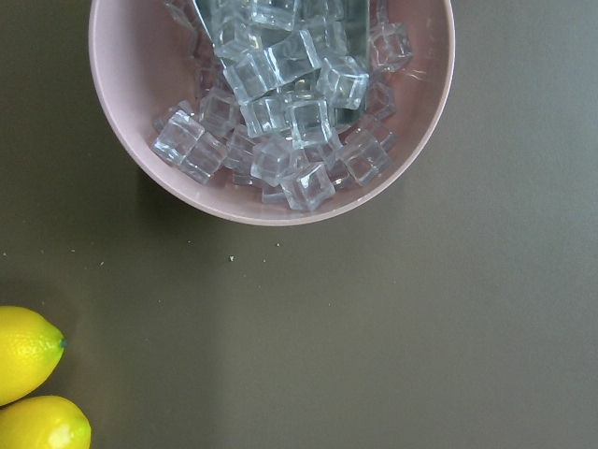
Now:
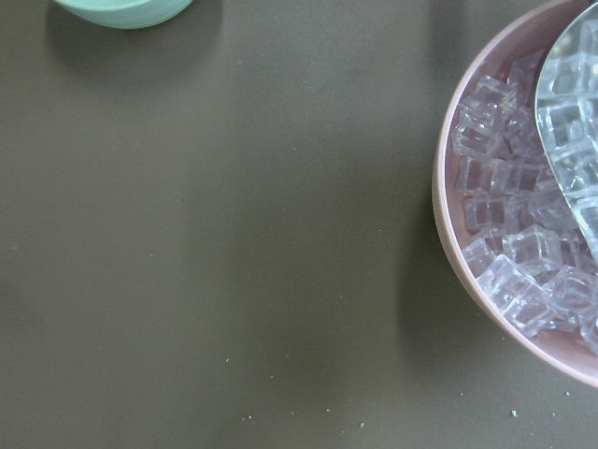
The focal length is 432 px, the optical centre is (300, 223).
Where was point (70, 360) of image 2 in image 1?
out of view
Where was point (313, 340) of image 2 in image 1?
[62, 192]
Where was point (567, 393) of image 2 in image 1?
[278, 244]
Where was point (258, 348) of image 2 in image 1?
[12, 196]
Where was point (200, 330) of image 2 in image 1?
out of view
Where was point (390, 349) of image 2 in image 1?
[130, 202]
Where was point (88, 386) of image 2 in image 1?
out of view
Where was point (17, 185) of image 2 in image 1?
out of view
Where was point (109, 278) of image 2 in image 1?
out of view
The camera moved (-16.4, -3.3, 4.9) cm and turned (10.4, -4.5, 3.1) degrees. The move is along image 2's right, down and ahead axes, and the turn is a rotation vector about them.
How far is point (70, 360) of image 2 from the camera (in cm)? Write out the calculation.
Same point in image 1: out of view, so can't triangulate
Depth ≈ 29.6 cm
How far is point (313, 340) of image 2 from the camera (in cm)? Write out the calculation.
Same point in image 1: (62, 192)
Lens distortion: small
Corrected for the turn = (62, 192) rotated by (-10.4, 4.5, -3.1) degrees = (104, 282)
Parallax in x = 104 − 313 = -209 px
Pixels from centre = 104 − 300 = -196 px
Depth = (focal length × move right − pixels from centre × move ahead) / parallax = (432 × (-16.4) − (-196) × 4.9) / (-209) = (-7084.8 − (-960.4)) / (-209) = -6124.4 / (-209) = 29.3 cm
